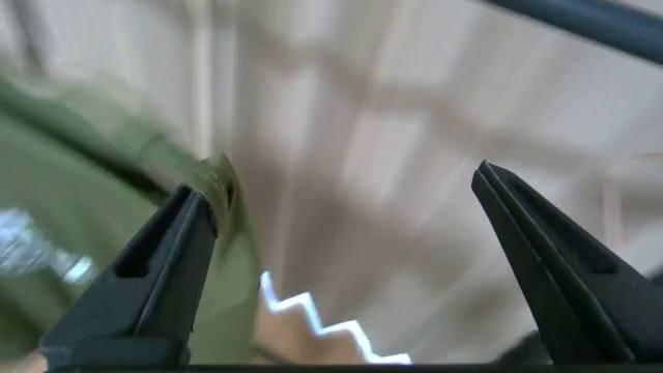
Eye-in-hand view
Range to the spot at (449, 64)? Measure in millimetres. Answer: 457
Range to the spot at (474, 32)? Measure in millimetres. Answer: 420
Range to the spot at (527, 83)? Measure in millimetres. Answer: 437
Range to the spot at (340, 351)? Measure in millimetres. Answer: 1051
Range to the spot at (359, 338)? Measure in millimetres. Answer: 1089
Range to the spot at (411, 208)? Measure in millimetres. Answer: 667
In this picture, how far from the camera is the spot at (275, 54)? Measure in millimetres. Answer: 522
What is the direct line distance between the spot at (449, 64) and the spot at (359, 338)? Measure in millimetres. Answer: 916
